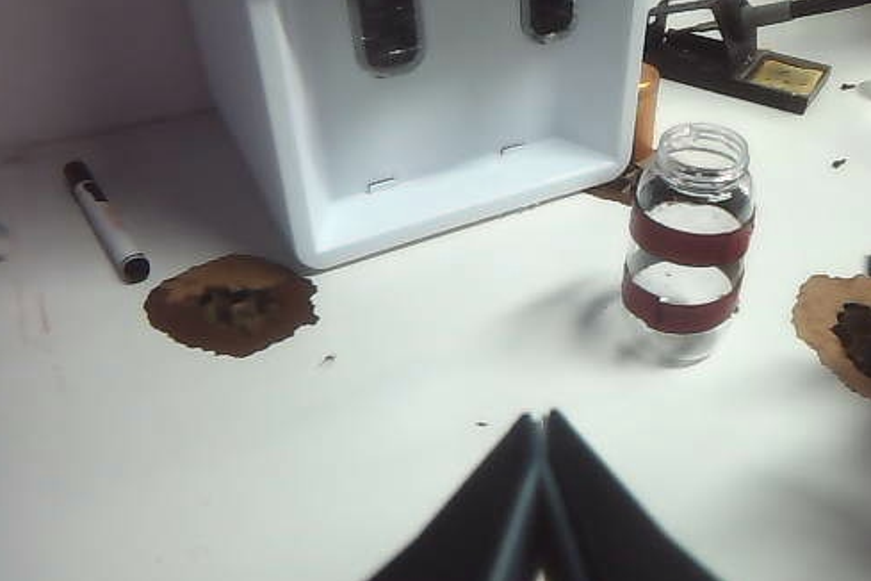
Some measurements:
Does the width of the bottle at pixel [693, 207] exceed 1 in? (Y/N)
Y

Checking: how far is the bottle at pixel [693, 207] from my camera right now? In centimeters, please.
40.3 cm

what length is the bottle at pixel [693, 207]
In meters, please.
0.135 m

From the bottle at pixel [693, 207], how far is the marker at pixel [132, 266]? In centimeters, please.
36.1 cm

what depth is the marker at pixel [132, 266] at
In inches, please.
20.6 in

